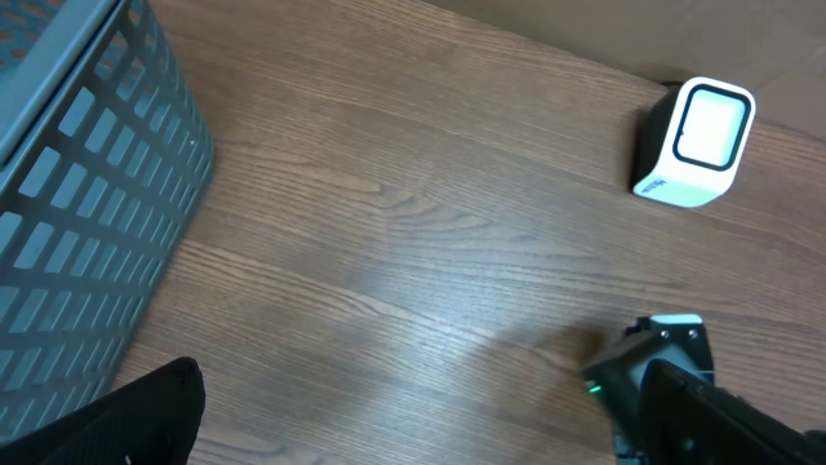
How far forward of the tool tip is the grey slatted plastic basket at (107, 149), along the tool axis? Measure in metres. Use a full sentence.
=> The forward offset of the grey slatted plastic basket at (107, 149) from the gripper's fingertips along the approach axis is 0.179 metres.
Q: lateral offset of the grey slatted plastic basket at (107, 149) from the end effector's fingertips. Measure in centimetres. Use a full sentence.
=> The lateral move that lines the hand up with the grey slatted plastic basket at (107, 149) is 18.7 centimetres left.
